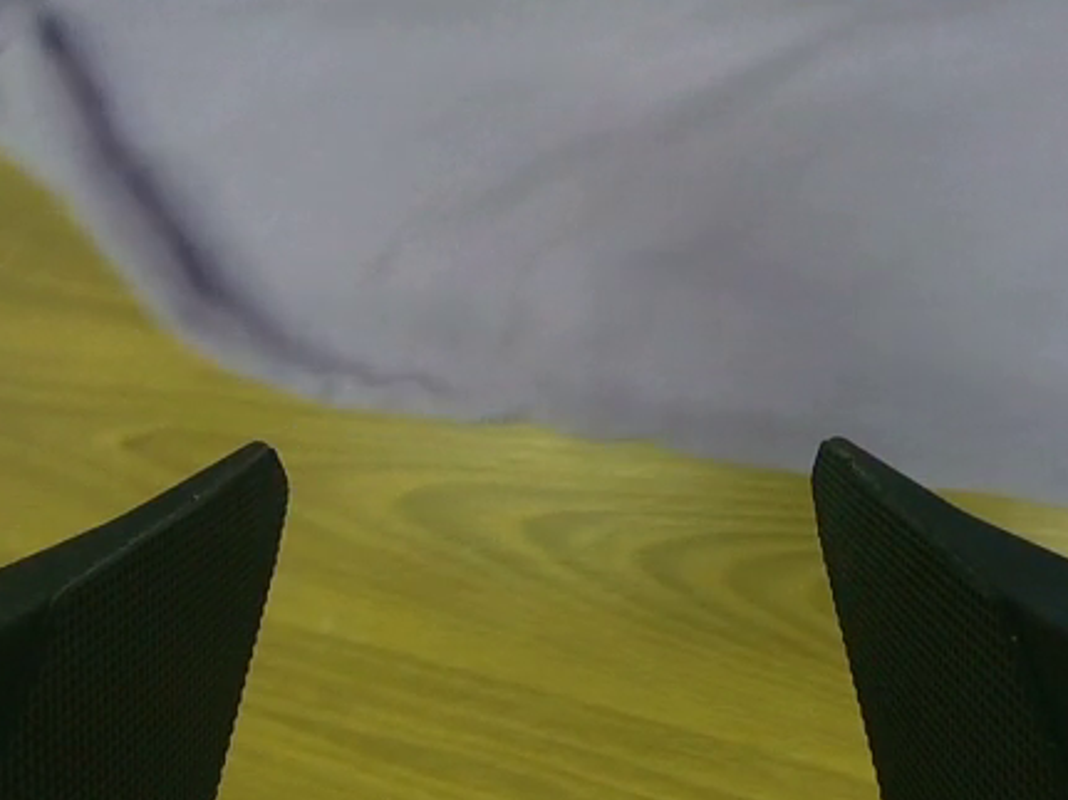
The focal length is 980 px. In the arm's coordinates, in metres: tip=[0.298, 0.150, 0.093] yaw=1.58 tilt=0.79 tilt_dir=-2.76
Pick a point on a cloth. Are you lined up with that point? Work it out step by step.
Cloth: pixel (727, 95)
Spot straight below the gripper: (674, 371)
Gap right in the picture ≈ 0.012 m
Gap up in the picture ≈ 0.061 m
Picture right, in the arm's axes = (cos(yaw), sin(yaw)) = (cos(1.58), sin(1.58)) = (-0.009, 1.000)
Picture up, in the arm's axes = (-sin(yaw), cos(yaw)) = (-1.000, -0.009)
Move = gap right · picture right + gap up · picture up = 0.012 · (-0.009, 1.000) + 0.061 · (-1.000, -0.009) = (-0.061, 0.011) m
Goal = tip + move = (0.298, 0.150) + (-0.061, 0.011) = (0.237, 0.161) m
Distance to move = √((-0.061)² + 0.011²) = 0.062 m
Lined up (within 0.02 m)? 0.062 ≥ 0.02, so no
